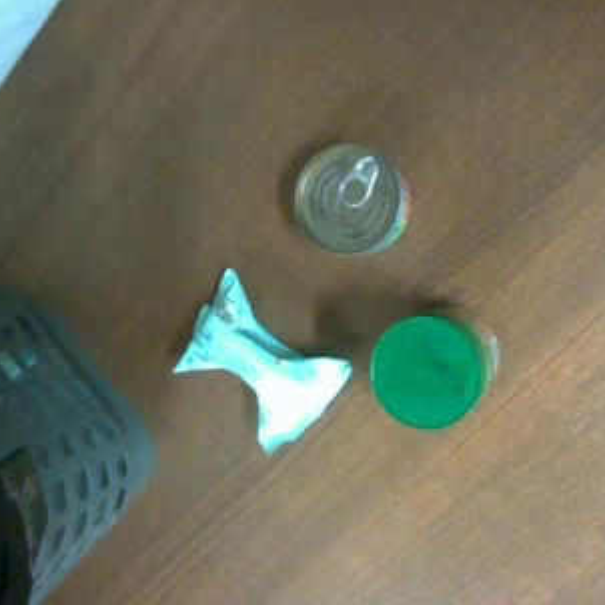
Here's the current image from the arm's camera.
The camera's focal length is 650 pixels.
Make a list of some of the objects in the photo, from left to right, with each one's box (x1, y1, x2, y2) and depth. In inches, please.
1. light blue candy wrapper: [174, 270, 351, 455]; 17.6 in
2. metal tin can: [294, 144, 411, 256]; 17.4 in
3. green lidded container: [371, 313, 499, 429]; 14.7 in

